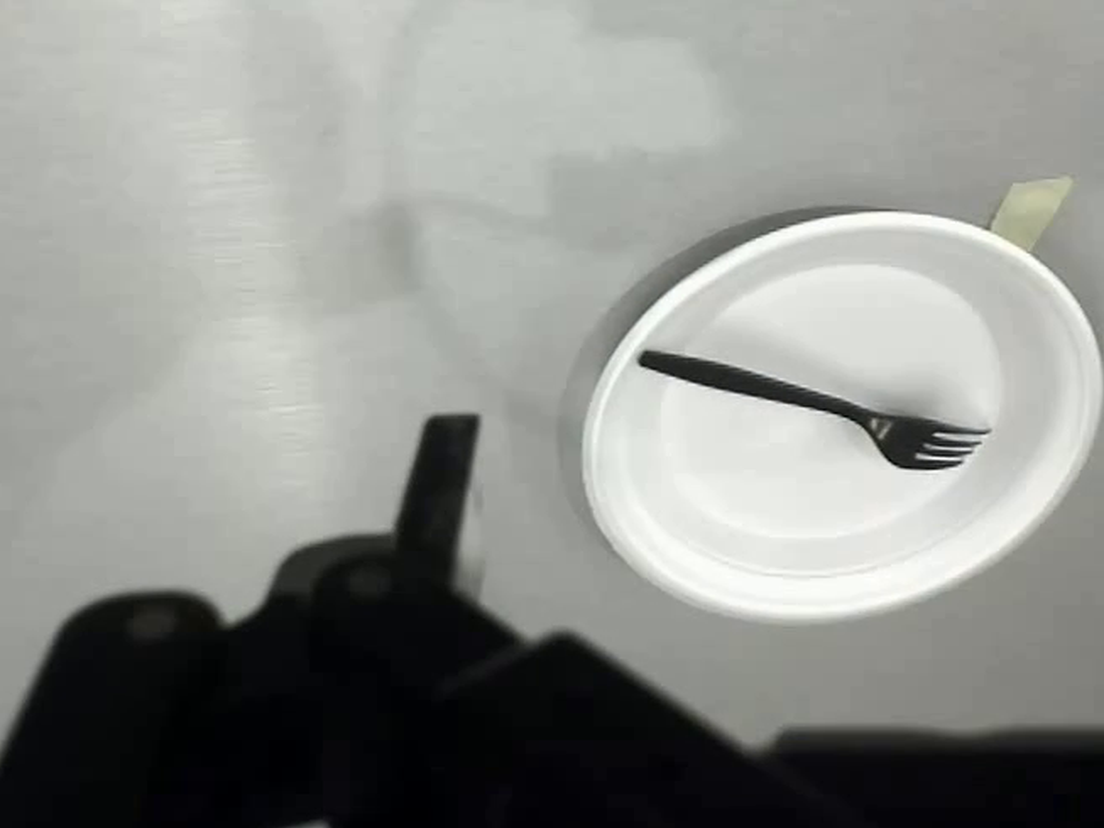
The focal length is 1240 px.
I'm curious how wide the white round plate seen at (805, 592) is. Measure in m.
0.222 meters

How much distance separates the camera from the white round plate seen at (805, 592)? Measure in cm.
59.5 centimeters

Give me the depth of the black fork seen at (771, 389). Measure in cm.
52.8 centimeters

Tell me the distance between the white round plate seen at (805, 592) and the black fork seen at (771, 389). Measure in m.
0.125 meters

